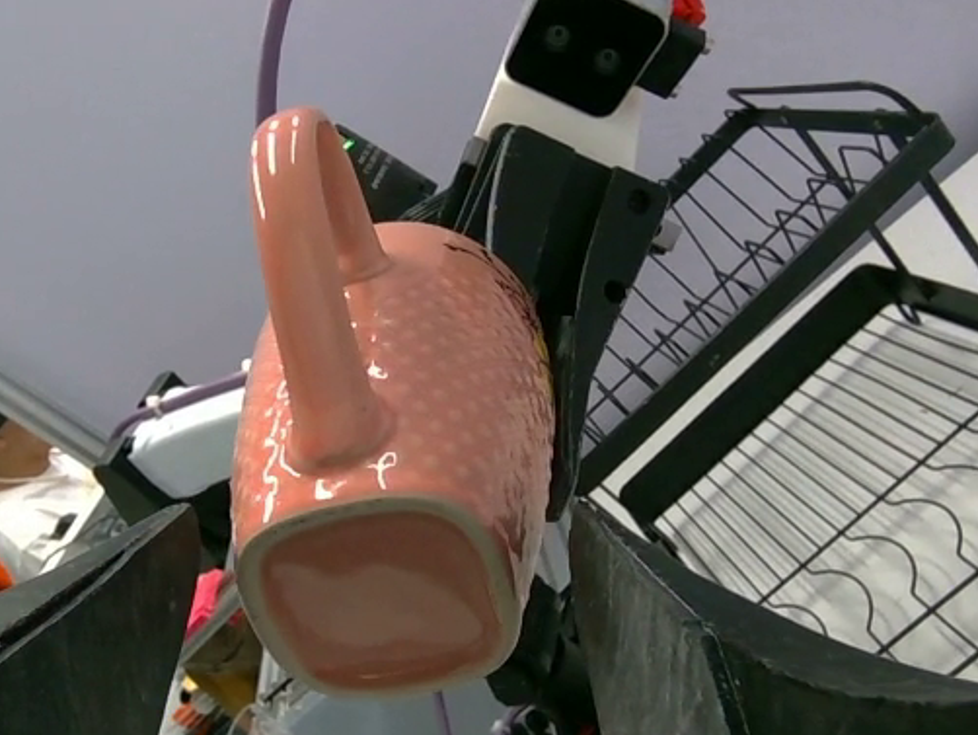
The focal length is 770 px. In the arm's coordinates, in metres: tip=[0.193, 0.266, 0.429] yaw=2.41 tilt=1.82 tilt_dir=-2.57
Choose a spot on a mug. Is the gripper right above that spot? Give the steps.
Mug: pixel (396, 443)
Where the gripper would land: below the image
Offset right in the image ~ 0.017 m
Offset up in the image ~ -0.007 m (measured in the arm's xy plane; from this camera angle, the point appears above the landing spot)
Image right, in the arm's axes = (cos(yaw), sin(yaw)) = (cos(2.41), sin(2.41)) = (-0.744, 0.668)
Image up, in the arm's axes = (-sin(yaw), cos(yaw)) = (-0.668, -0.744)
Move = offset right * image right + offset up * image up = 0.017 * (-0.744, 0.668) + (-0.007) * (-0.668, -0.744) = (-0.008, 0.017) m
Goal = tip + move = (0.193, 0.266) + (-0.008, 0.017) = (0.185, 0.283) m
Length of the move = sqrt((-0.008)**2 + 0.017**2) = 0.019 m
Lined up (within 0.02 m)? 0.019 < 0.02, so yes
